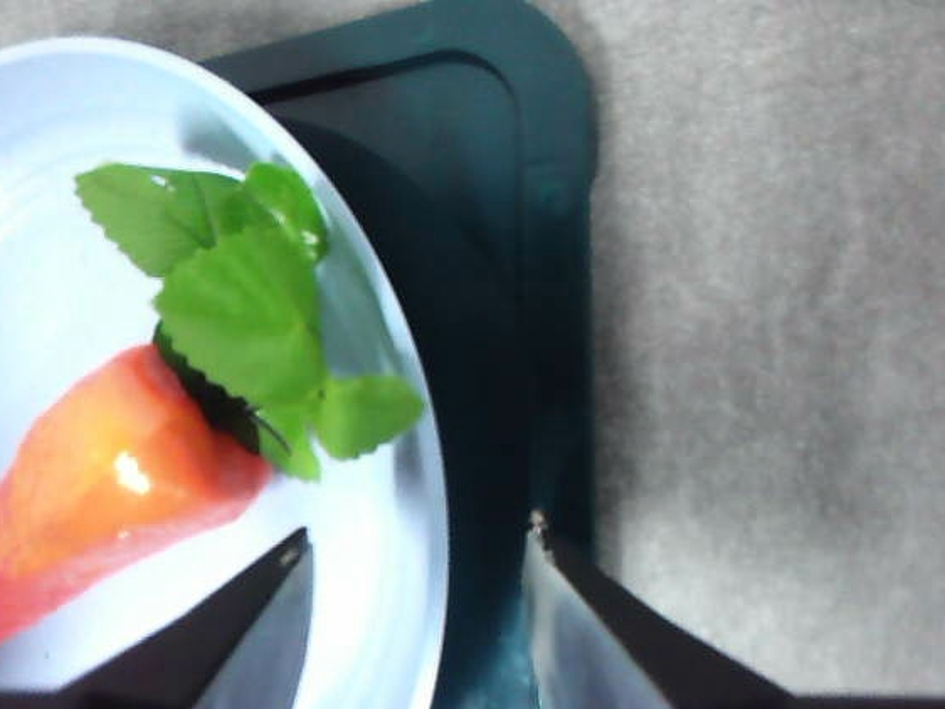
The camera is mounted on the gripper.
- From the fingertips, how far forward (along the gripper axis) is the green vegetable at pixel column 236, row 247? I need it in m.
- Looks like 0.005 m.
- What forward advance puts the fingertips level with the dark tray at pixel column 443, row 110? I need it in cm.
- Roughly 5.4 cm ahead of the tips.
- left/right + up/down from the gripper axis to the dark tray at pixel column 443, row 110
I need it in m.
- Aligning the claw with the dark tray at pixel column 443, row 110 in the end effector's frame takes 0.004 m right and 0.072 m up.
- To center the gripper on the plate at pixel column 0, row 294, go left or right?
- From what I can see, left.
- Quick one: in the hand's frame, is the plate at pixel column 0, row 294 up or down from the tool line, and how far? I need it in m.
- The TCP, moving up or down in the end effector's frame to center on the plate at pixel column 0, row 294, needs to go 0.026 m up.
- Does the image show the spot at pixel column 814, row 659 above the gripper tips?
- No.
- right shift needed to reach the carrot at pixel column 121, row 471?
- no
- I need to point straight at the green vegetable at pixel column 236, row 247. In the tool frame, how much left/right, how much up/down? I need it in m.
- It's 0.027 m left and 0.053 m up in the gripper's frame.
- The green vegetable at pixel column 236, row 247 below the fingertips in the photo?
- No.
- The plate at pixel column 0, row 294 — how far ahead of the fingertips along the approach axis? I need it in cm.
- Close to 9.1 cm.
